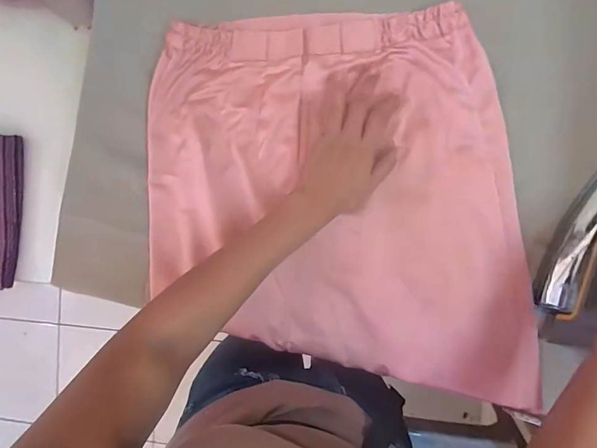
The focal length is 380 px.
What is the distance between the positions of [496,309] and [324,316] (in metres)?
0.20

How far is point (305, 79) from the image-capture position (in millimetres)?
458

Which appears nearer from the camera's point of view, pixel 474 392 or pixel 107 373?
pixel 107 373

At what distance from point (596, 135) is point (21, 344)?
1.94 m

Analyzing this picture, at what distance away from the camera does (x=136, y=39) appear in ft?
1.88

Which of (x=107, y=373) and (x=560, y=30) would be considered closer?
(x=107, y=373)

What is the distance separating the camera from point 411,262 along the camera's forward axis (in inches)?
17.75

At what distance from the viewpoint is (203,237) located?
1.558ft

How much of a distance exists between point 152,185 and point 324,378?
1.062 feet

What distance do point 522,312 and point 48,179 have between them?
773mm

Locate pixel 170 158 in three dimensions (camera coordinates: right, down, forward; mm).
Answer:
(-166, -84, 486)

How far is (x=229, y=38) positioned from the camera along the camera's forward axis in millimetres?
469

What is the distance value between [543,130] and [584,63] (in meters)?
0.08

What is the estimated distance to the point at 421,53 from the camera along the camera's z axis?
44.0 centimetres

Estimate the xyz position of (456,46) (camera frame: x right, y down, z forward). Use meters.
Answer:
(0.175, -0.197, 0.431)

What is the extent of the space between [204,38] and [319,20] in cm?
14.0

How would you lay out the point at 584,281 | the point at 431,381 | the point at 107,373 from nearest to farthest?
the point at 107,373, the point at 584,281, the point at 431,381

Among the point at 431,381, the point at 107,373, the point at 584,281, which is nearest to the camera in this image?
the point at 107,373

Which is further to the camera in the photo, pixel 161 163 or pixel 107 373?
pixel 161 163

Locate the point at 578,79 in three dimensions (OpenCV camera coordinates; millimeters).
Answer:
(304, -157, 429)

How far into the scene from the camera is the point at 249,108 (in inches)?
18.55

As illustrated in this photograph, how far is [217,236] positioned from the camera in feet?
1.55

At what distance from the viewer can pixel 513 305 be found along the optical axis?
0.45m
